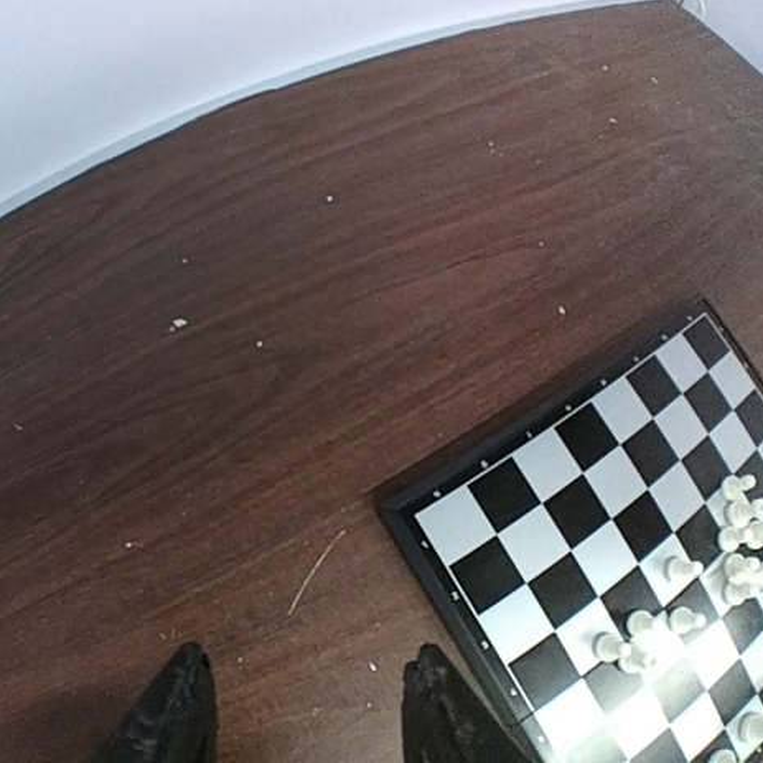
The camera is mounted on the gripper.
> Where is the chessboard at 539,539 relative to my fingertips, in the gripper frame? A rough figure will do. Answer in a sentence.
It's 0.12 m right, 0.10 m down and 0.15 m forward in the gripper's frame.
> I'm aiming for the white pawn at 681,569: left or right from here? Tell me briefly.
Right.
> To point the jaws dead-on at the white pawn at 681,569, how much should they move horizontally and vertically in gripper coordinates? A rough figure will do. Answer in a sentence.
Aligning the claw with the white pawn at 681,569 in the gripper frame takes 0.22 m right and 0.12 m down.
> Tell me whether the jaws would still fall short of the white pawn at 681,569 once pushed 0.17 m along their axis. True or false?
False
